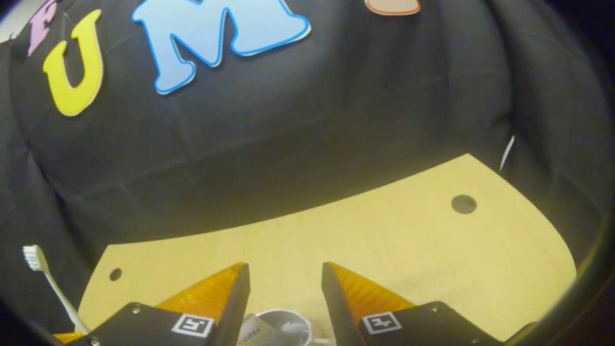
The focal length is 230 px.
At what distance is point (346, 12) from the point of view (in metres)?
0.326

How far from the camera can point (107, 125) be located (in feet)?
1.255

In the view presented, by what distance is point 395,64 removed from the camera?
1.328 ft

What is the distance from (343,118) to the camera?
451 millimetres

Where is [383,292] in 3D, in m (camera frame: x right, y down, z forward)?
(0.042, 0.072, 0.099)

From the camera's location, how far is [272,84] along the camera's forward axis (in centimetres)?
39.3

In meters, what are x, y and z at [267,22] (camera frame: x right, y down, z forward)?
(-0.066, -0.317, 0.321)

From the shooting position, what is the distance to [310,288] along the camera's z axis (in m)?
0.316

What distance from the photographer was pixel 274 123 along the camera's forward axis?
0.437 m

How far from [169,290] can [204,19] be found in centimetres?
62.0

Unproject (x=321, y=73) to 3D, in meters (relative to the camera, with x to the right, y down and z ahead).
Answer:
(0.031, -0.217, 0.391)

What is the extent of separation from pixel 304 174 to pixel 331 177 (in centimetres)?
6.4

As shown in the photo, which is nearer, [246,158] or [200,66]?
[200,66]

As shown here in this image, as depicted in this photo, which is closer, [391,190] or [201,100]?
[201,100]

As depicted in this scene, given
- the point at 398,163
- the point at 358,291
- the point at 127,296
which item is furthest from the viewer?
the point at 398,163

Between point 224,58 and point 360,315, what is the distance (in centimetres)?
46.3

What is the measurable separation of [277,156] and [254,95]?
0.157 meters

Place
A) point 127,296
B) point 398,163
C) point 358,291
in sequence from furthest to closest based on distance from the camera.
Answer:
point 398,163, point 127,296, point 358,291

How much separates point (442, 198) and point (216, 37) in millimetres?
588

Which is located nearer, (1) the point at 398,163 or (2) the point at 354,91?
(2) the point at 354,91

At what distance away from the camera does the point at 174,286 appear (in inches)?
13.22

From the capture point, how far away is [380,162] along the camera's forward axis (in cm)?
52.4

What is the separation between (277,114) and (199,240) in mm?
373
